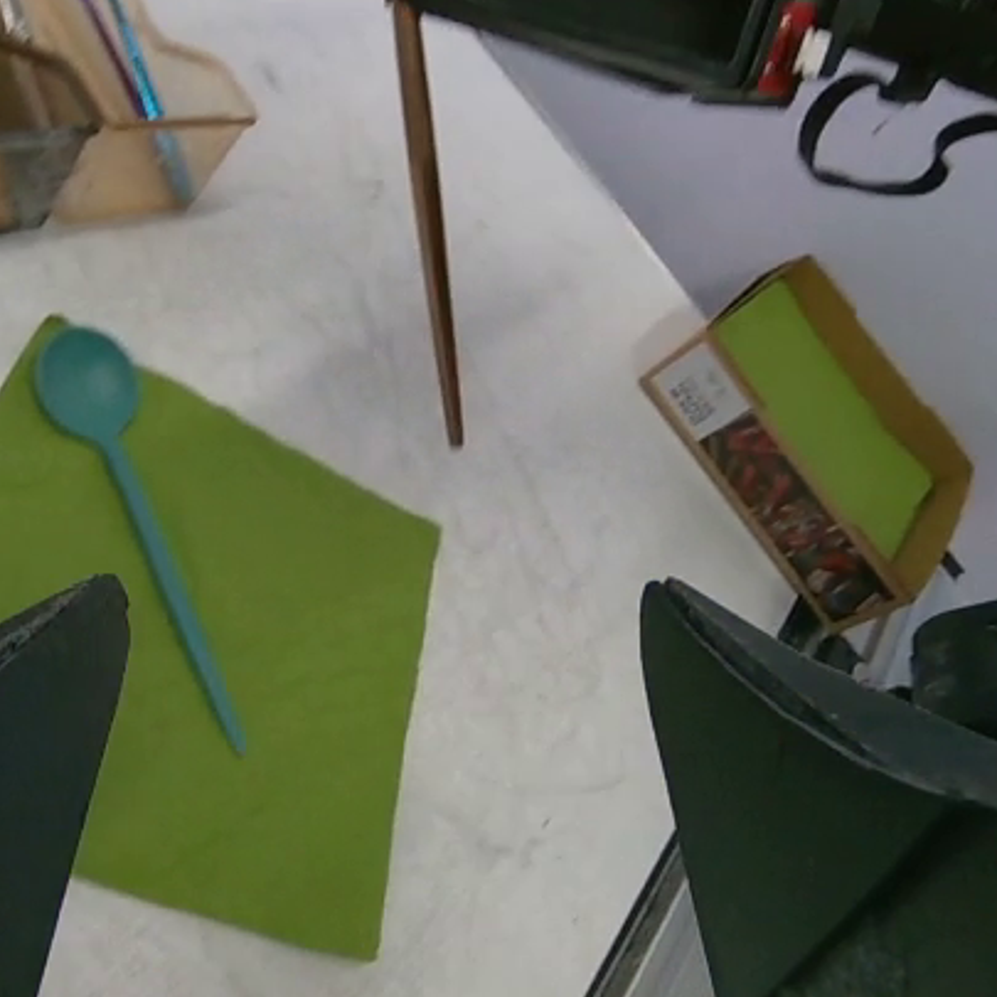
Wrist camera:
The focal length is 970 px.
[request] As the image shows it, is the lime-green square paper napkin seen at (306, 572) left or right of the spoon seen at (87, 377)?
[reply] right
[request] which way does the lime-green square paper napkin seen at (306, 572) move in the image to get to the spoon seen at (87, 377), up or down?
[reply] up
